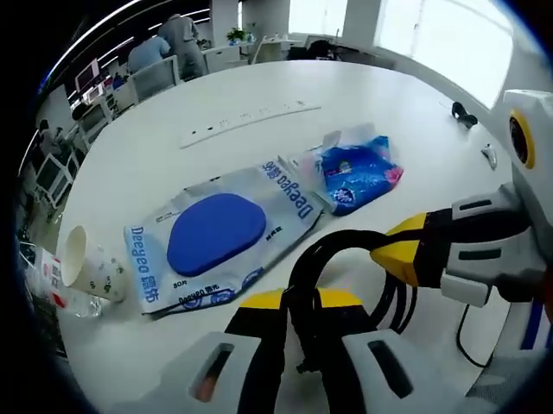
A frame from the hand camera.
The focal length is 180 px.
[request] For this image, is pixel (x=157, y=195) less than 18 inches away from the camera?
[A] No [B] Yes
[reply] [B] Yes
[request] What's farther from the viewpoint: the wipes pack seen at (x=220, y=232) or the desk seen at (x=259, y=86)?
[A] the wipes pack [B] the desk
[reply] [B] the desk
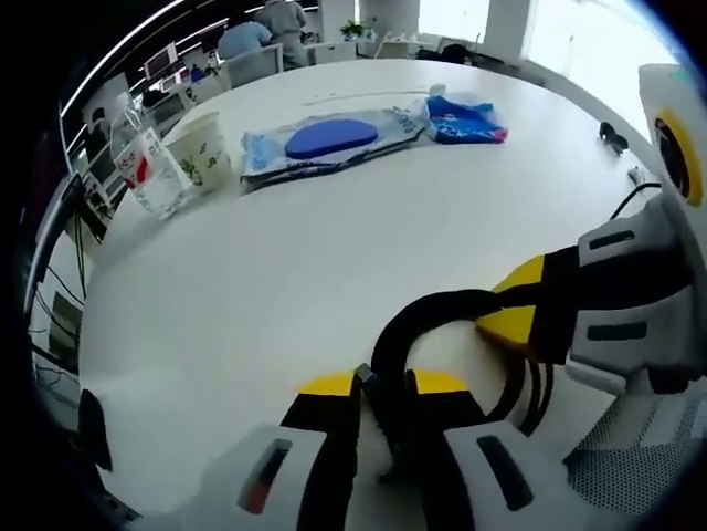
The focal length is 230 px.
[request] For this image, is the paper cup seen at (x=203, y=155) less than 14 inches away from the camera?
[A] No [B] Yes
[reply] [B] Yes
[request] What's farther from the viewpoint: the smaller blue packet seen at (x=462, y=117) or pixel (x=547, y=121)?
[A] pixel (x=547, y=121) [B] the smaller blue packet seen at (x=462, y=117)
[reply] [A] pixel (x=547, y=121)
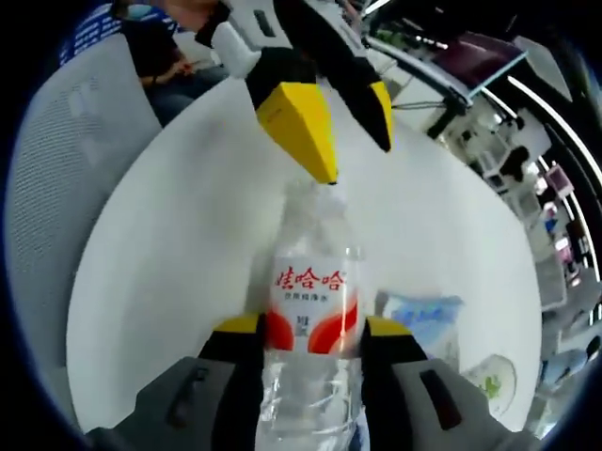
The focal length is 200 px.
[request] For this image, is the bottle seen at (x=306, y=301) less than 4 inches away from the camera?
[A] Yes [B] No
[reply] [A] Yes
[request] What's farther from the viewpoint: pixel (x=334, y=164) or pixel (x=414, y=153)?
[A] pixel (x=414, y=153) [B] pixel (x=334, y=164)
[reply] [A] pixel (x=414, y=153)
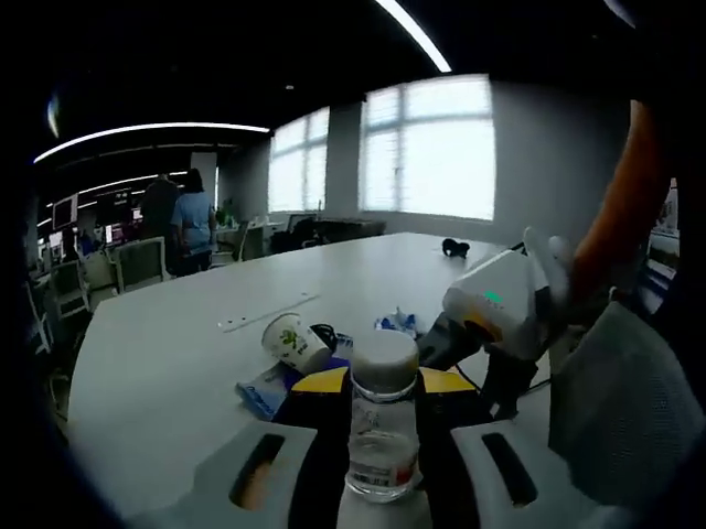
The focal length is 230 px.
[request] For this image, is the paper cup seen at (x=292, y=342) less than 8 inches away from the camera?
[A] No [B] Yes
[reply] [A] No
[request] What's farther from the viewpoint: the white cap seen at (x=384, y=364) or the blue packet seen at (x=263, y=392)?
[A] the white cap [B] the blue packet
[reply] [B] the blue packet
